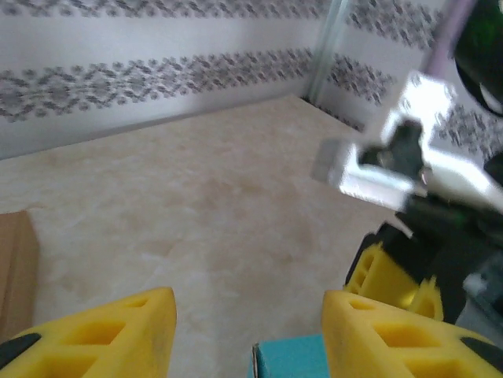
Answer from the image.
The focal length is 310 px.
Robot self-check: advance 90 millimeters in gripper direction; still short of the brown cardboard box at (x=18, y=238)? Yes or no?
Answer: Yes.
Relative to the hand, does the brown cardboard box fall on the left or right?
Answer: Going by the photo, left.
